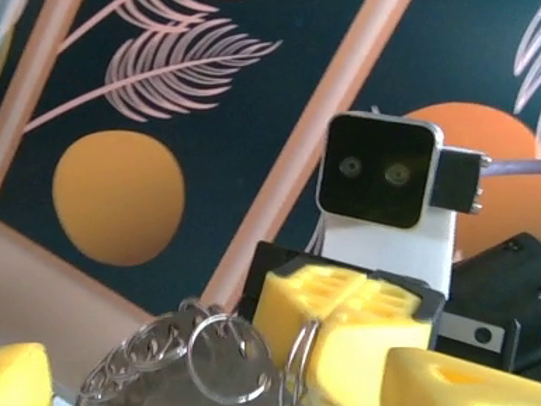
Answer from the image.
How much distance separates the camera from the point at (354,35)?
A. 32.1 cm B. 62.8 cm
B. 62.8 cm
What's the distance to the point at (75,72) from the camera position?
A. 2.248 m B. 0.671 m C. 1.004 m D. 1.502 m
B. 0.671 m
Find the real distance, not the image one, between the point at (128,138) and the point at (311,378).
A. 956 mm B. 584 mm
B. 584 mm
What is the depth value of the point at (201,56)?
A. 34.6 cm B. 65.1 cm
B. 65.1 cm
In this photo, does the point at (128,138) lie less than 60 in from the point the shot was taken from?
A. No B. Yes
B. Yes
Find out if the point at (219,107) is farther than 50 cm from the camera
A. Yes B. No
A. Yes
